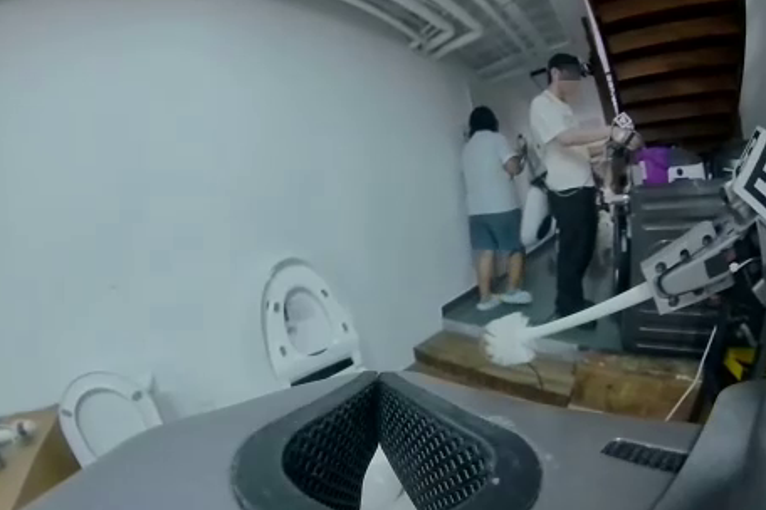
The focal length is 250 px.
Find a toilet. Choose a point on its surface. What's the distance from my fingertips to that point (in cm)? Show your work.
Where the fingertips would meet: at (388, 365), depth ≈ 11.0 cm
Toilet: at (301, 324), depth ≈ 113.8 cm
Forward = object depth − fingertip depth = 113.8 − 11.0 = 102.8 cm
Right of the fingertips ≈ -33.1 cm
Down from the fingertips ≈ 30.0 cm
Distance = √(forward² + right² + down²) = √(102.8² + (-33.1)² + 30.0²) = 112.1 cm
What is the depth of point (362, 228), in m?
1.483
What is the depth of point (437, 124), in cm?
195.5
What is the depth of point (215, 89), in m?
0.966
